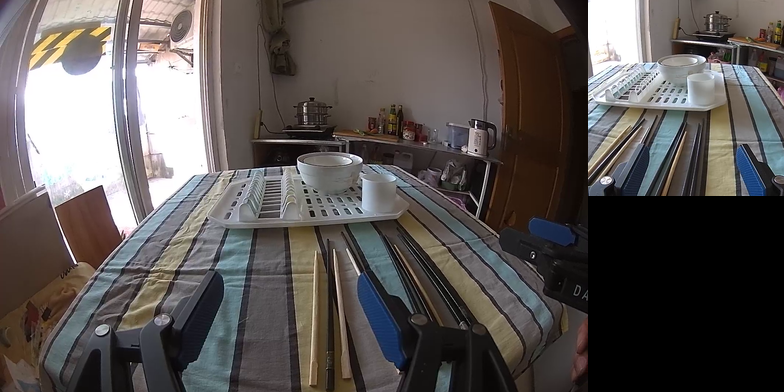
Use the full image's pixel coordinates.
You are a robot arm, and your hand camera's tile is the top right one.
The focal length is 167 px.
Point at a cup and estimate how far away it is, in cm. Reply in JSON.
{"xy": [700, 88], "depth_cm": 38.1}
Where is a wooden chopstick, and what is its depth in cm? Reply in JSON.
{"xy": [670, 175], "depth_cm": 23.3}
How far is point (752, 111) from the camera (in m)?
0.398
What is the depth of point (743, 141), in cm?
30.4
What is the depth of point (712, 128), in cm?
34.1
